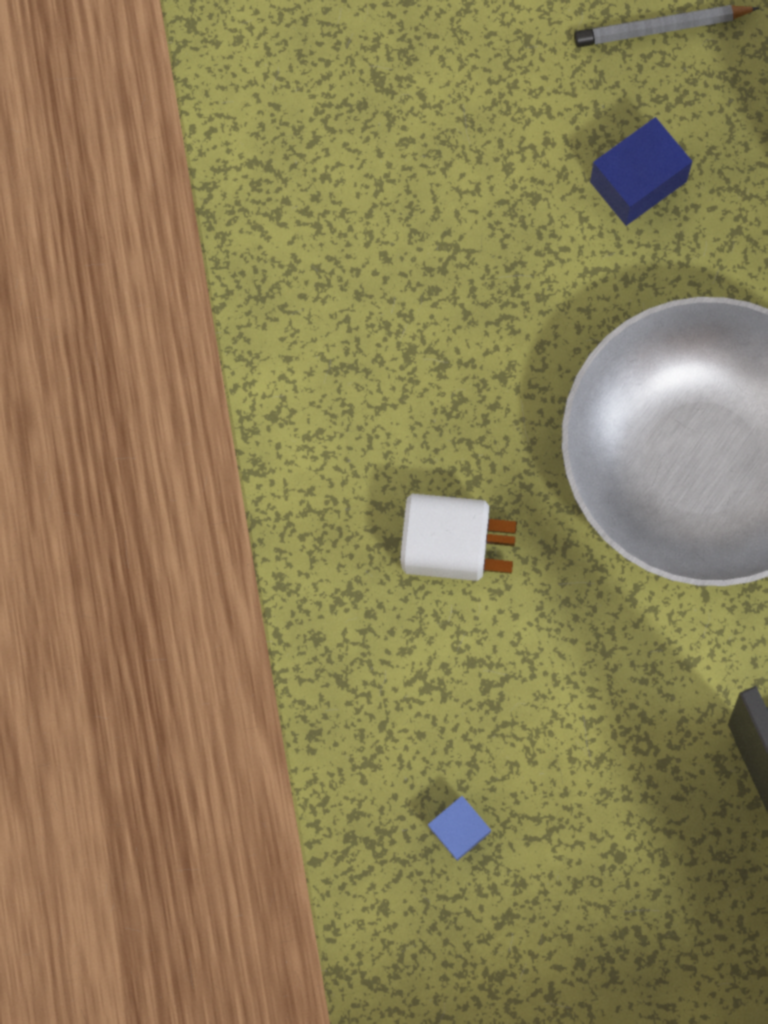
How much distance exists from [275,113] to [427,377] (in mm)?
180

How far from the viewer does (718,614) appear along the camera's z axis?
1154mm

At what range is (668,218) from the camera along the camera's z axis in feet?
3.94

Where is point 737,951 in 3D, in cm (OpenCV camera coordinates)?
(18.5, 23.0, 111.7)

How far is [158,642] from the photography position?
2030 mm

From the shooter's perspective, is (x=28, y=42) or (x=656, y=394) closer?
(x=656, y=394)

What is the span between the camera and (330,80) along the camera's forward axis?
1.23 meters

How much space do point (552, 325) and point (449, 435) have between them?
8.5cm

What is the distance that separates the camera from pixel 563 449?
3.705 ft

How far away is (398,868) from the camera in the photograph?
1.13m

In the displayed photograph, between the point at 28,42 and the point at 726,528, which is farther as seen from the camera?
the point at 28,42

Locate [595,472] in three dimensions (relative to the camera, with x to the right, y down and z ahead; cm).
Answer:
(11.5, -2.1, 115.5)

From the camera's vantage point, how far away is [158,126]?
2138 mm

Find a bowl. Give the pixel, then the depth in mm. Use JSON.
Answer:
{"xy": [677, 440], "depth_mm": 1171}

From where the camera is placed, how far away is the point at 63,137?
7.020ft

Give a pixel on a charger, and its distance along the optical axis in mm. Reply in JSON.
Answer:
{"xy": [452, 538], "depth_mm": 1125}

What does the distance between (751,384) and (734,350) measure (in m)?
0.02

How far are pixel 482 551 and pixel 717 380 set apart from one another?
16.9 centimetres
